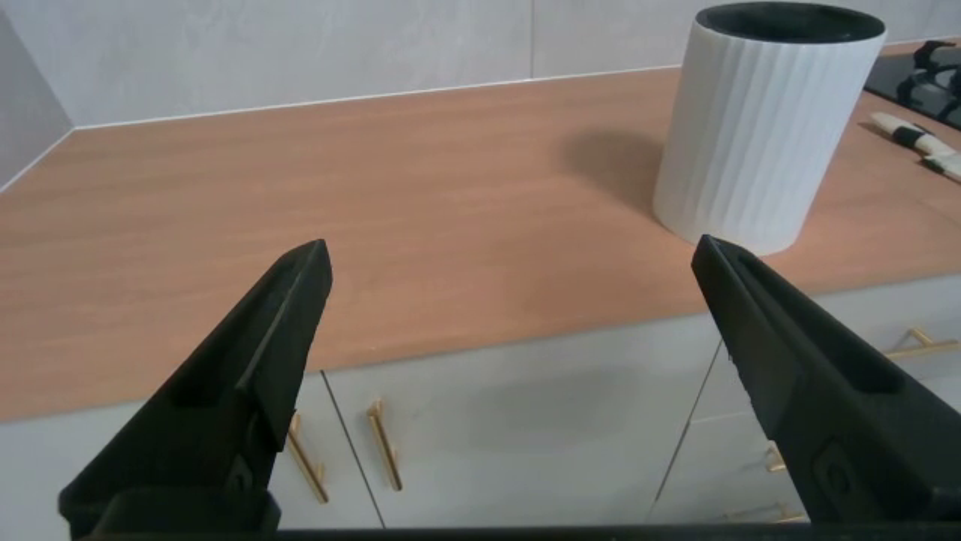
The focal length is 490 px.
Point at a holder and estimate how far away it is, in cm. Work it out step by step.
Location: (763, 122)
Endpoints: (675, 104), (837, 140)
Size in the image = sqrt((837 - 675)**2 + (140 - 104)**2) = 166 px
Actual size ~ 13.7 cm
Depth = focal length * actual size / size in the image = 490 * 13.7 / 166 = 40.4 cm
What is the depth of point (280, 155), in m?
0.676
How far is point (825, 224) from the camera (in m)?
0.507
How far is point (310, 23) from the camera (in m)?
0.753
